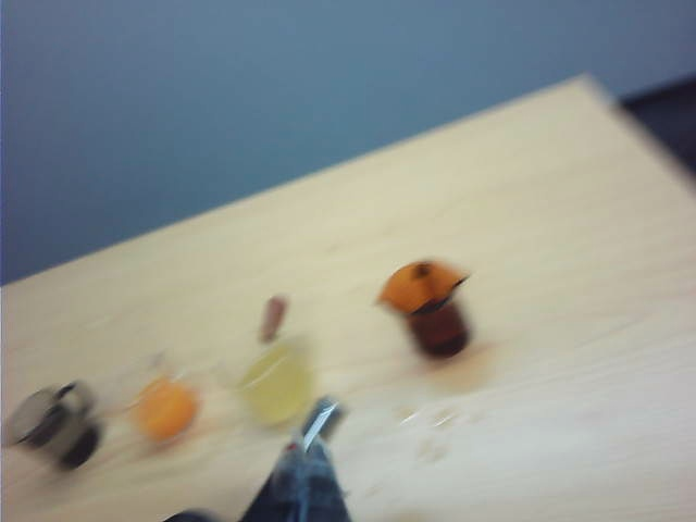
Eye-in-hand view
- For this image, is the camera closer to the surface at <290, 492> or not, when compared with the surface at <52, 195>?
- yes
- Distance of the surface at <219, 94> relative to the surface at <521, 85>? Use m.
- around 1.01 m
- Tell me the distance between the surface at <52, 195> and the surface at <457, 102>. Use m.
- around 1.51 m
- how far away is the surface at <600, 51> from the camera in this shot
Use m.
- around 1.64 m
- What's the range from the camera to the surface at <457, 102>? Use m.
- around 1.70 m
- Find the depth of the surface at <300, 36>. Use m.
- around 1.51 m
- Compute the norm of the vector from the surface at <600, 51> to the surface at <300, 36>. Use m.
- around 0.98 m
- Report the depth value at the surface at <521, 85>. Use m.
- around 1.68 m
